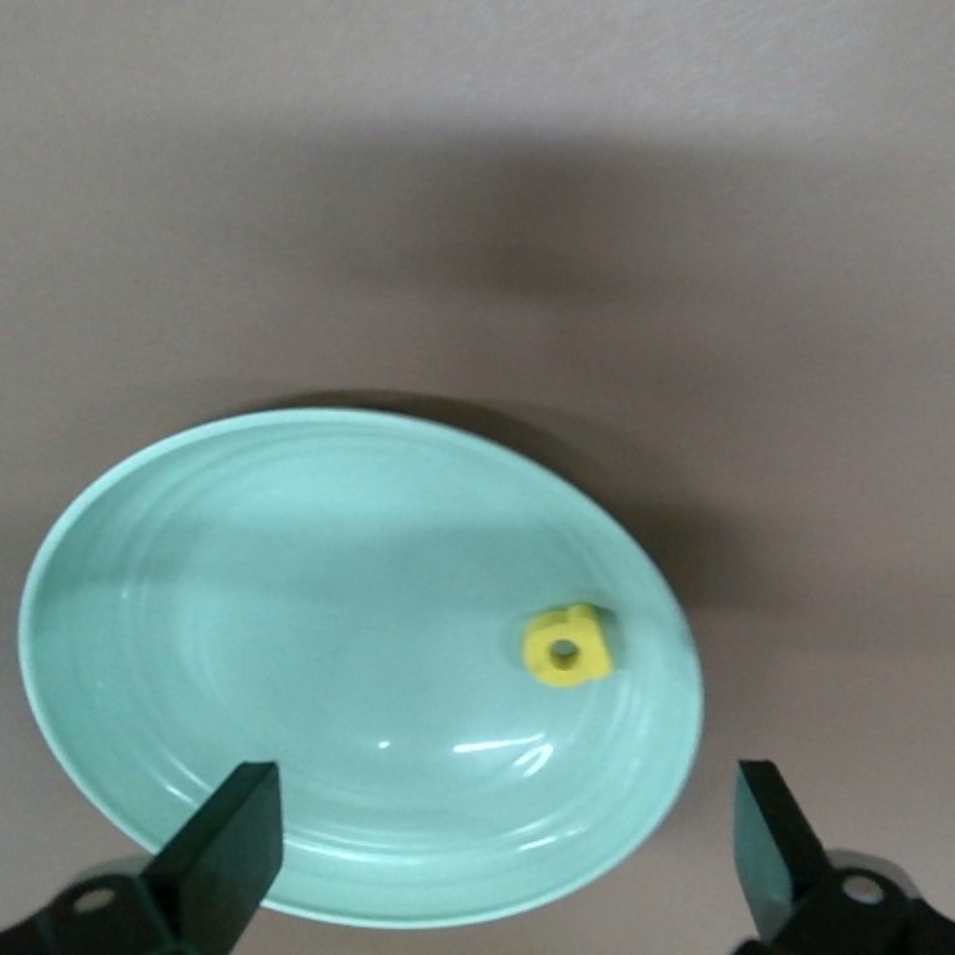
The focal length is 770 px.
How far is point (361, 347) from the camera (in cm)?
20.2
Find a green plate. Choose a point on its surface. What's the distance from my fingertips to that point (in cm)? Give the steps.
Where the fingertips would meet: at (510, 777), depth ~ 16.4 cm
Green plate: at (217, 595), depth ~ 23.3 cm
Forward = object depth - fingertip depth = 23.3 - 16.4 = 6.9 cm
Right of the fingertips ~ -9.3 cm
Down from the fingertips ~ -2.9 cm
Total distance = sqrt(forward**2 + right**2 + down**2) = sqrt(6.9**2 + (-9.3)**2 + (-2.9)**2) = 11.9 cm
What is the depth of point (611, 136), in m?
0.179
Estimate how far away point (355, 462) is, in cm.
21.1
